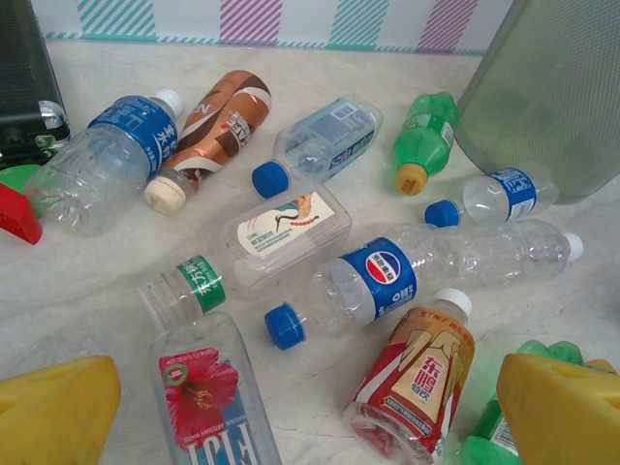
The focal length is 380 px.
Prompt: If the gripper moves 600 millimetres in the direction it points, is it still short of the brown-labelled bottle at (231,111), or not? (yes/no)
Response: no

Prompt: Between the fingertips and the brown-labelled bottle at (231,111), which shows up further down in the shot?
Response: the fingertips

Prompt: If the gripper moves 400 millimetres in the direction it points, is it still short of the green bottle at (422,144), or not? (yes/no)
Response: no

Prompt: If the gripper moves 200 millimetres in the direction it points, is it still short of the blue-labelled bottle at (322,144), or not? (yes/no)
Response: yes

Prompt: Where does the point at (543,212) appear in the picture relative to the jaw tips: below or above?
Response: above

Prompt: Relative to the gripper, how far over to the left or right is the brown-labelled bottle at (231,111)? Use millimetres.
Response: left by 68

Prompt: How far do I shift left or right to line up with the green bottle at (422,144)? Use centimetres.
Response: right by 12.2

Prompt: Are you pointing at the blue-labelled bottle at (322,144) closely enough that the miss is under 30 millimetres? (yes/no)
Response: yes

